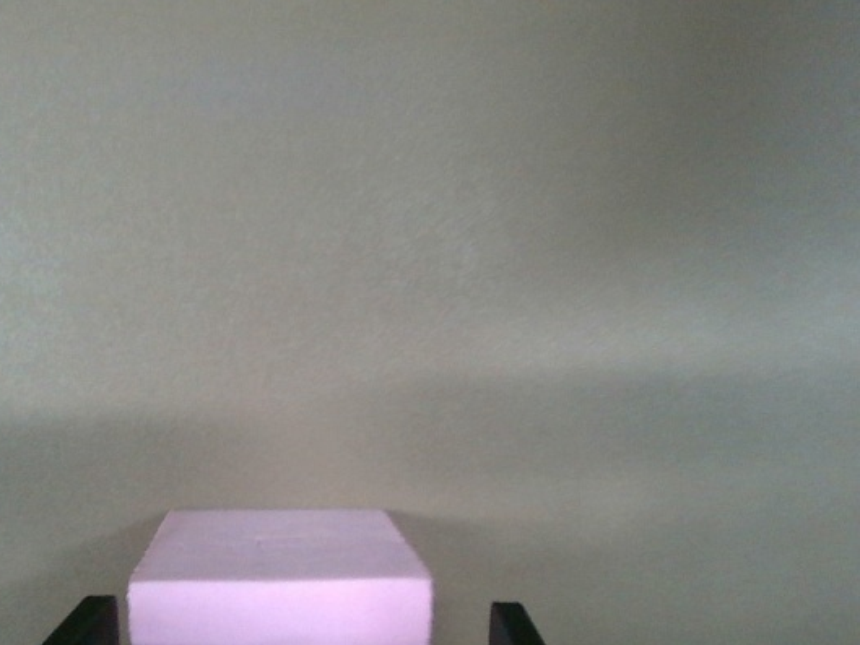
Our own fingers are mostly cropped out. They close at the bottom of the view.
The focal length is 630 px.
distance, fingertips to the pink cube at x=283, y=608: 4 cm
